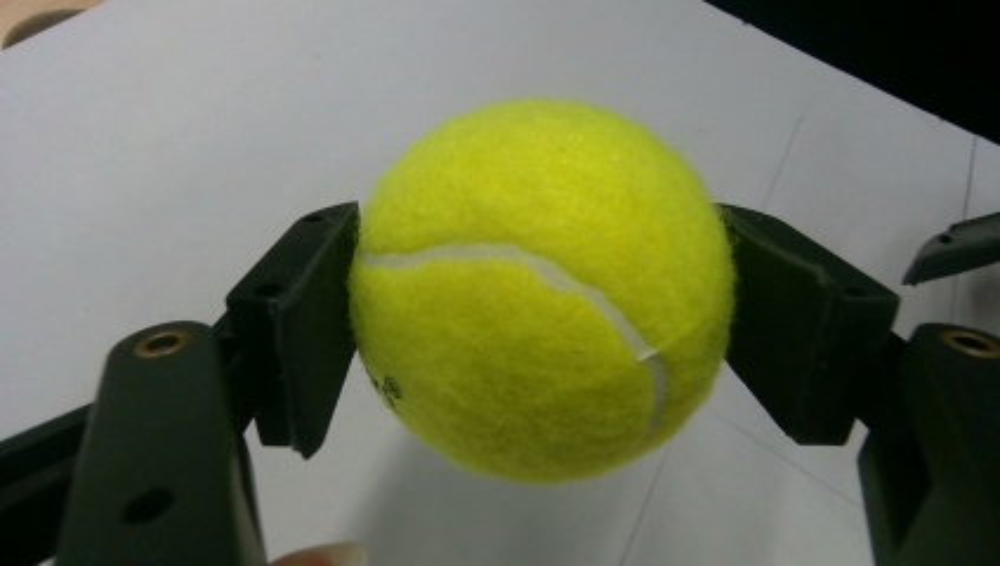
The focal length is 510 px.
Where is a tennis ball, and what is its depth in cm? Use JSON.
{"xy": [538, 284], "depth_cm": 7.5}
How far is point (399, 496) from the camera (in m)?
0.153
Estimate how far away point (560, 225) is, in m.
0.075
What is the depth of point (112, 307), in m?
0.166
